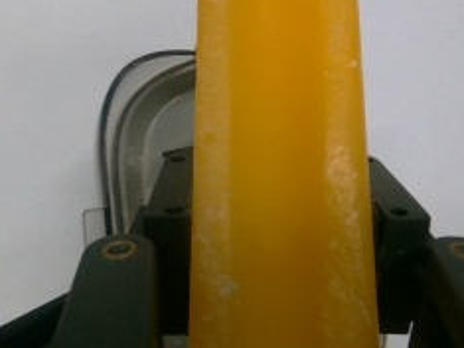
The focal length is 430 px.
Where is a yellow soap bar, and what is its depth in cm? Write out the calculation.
Pixel: (283, 327)
Opposite edges: (194, 193), (368, 193)
Apparent span = 368 - 194 = 174 px
Real span ≈ 3.1 cm
Distance = focal length * real span / apparent span = 430 * 3.1 / 174 = 7.7 cm
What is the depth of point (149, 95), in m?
0.152
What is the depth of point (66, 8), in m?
0.193
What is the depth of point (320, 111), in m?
0.078
